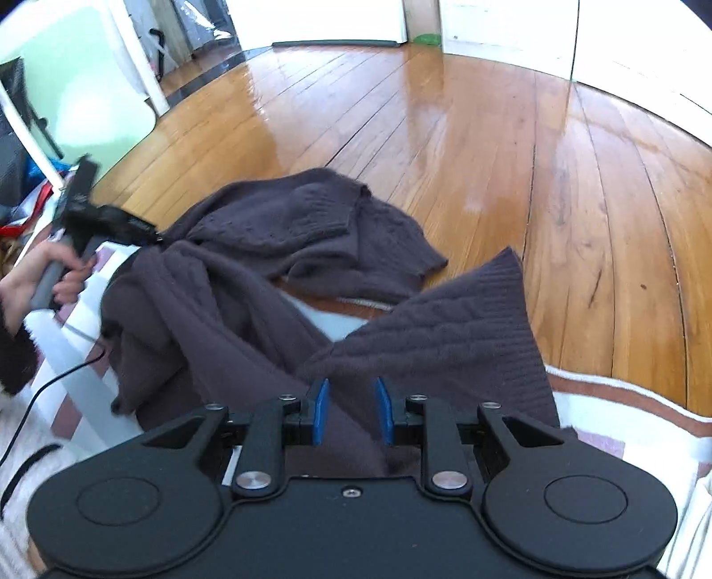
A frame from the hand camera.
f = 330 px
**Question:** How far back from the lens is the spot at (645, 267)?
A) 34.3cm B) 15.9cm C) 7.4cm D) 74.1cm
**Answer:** A

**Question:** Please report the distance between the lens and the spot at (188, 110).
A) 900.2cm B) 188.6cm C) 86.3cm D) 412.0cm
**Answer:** C

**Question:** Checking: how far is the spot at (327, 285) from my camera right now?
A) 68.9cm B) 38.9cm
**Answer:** B

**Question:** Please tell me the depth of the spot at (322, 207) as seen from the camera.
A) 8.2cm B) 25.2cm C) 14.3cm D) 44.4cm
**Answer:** D

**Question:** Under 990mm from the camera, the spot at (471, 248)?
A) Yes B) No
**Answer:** A

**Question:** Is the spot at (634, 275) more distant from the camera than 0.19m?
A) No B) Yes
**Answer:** B

